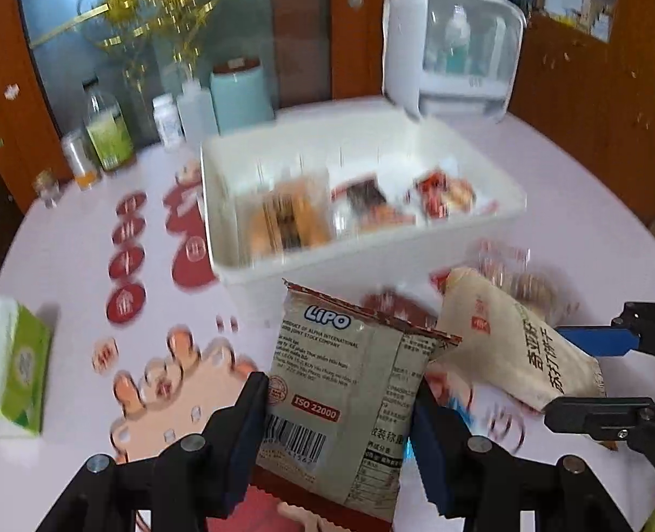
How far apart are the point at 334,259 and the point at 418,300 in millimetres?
97

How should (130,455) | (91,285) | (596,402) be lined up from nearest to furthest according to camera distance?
(596,402) → (130,455) → (91,285)

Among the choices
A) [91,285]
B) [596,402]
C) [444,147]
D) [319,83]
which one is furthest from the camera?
[319,83]

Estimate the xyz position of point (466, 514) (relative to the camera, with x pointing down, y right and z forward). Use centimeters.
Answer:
(5.7, 3.3, 5.7)

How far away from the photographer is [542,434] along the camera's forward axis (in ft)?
0.73

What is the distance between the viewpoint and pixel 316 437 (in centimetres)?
9.8

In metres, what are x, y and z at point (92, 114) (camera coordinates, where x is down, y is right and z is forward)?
(-0.274, -0.403, 0.424)

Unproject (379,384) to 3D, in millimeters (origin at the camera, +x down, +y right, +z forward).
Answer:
(38, 17, 101)

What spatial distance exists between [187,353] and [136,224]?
0.24m

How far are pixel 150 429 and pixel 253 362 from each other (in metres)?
0.12

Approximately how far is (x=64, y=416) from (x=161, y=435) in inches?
5.00

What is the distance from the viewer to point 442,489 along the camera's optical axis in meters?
0.06

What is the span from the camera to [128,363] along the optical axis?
27.6 cm

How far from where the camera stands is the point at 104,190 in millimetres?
489

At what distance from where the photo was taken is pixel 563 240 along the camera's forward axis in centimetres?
38.8

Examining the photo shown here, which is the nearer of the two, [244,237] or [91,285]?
[244,237]

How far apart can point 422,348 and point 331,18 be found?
27.83 inches

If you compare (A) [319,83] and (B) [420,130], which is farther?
(A) [319,83]

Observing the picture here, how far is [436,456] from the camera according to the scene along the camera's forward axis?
0.07 m

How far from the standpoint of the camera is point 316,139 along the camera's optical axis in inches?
17.00

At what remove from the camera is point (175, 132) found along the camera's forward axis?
52.9 centimetres

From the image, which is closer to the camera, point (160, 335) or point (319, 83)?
point (160, 335)

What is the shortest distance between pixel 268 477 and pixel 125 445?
0.716 ft
